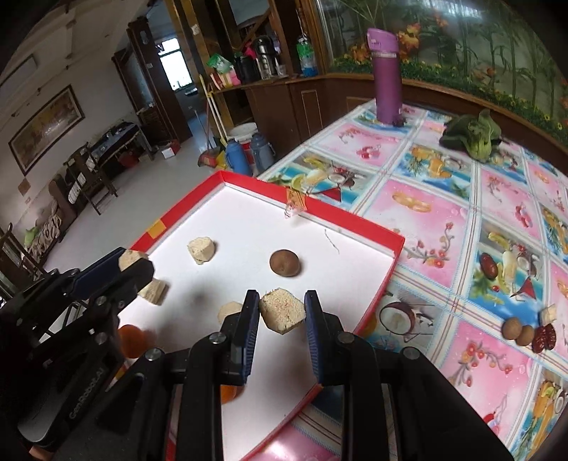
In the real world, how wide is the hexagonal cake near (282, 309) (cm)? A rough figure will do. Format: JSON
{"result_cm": 2}

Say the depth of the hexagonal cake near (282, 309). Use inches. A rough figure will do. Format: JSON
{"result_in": 4}

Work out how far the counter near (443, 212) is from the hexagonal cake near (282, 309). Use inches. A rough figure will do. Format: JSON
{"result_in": 9}

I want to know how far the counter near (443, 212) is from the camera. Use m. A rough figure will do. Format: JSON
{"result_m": 0.21}

